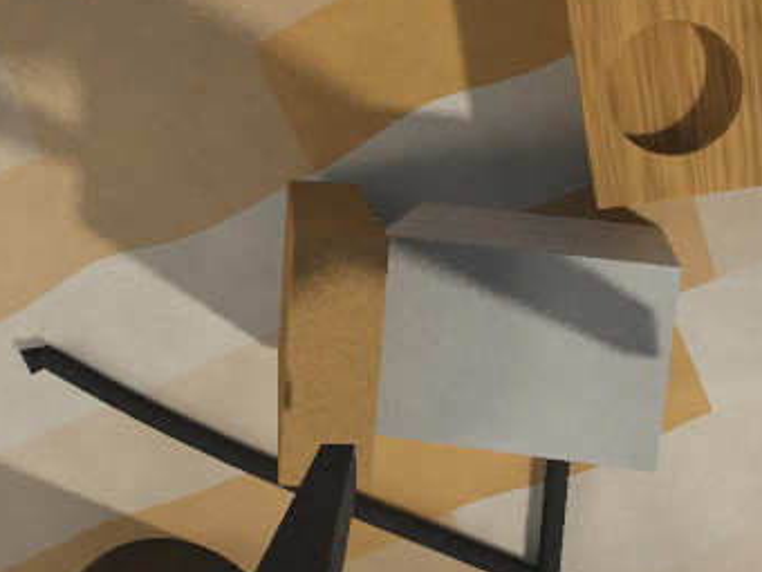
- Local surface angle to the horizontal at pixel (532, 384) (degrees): 0
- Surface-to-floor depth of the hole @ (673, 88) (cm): 0.8
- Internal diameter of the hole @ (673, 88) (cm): 2.9
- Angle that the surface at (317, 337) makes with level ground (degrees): 18
